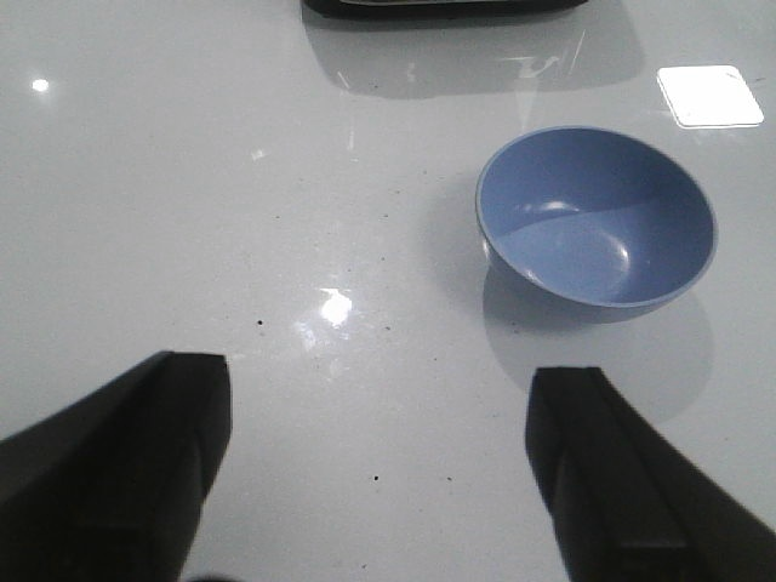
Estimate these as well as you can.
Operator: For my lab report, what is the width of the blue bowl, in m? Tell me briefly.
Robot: Somewhere near 0.130 m.
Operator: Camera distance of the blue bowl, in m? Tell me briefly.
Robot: About 0.396 m from the camera.
